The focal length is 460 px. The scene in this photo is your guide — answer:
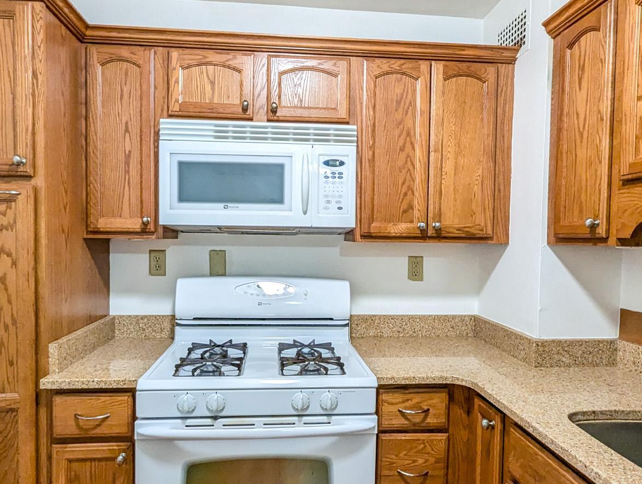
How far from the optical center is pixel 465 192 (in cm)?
204

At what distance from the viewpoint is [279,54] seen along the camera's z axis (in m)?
1.94

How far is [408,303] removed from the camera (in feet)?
7.59

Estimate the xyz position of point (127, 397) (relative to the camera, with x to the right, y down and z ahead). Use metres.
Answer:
(-0.67, 0.53, 1.55)

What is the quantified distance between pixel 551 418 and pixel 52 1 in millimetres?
2036

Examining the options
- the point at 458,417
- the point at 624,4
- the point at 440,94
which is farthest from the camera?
the point at 440,94

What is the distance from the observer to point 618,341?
1820 millimetres

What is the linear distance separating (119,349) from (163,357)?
0.91ft

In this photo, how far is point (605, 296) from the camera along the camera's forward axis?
1825 millimetres

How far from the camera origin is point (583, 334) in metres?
1.81

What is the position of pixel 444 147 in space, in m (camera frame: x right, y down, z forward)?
(0.54, -0.41, 2.02)

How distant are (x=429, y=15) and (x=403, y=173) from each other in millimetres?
900

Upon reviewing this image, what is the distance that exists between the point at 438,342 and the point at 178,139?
4.87 feet

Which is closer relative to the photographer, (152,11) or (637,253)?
(637,253)

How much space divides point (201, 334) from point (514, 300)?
1.38m

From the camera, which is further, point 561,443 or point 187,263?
point 187,263

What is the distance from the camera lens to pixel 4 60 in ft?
4.90

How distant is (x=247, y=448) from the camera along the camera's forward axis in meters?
1.53

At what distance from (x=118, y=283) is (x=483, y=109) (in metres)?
1.86

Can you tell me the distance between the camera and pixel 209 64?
1904mm

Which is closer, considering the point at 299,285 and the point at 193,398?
the point at 193,398

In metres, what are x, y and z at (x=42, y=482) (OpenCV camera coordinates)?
(-0.96, 0.82, 1.54)

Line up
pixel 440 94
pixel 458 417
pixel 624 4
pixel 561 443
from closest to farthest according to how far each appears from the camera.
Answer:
pixel 561 443 < pixel 624 4 < pixel 458 417 < pixel 440 94
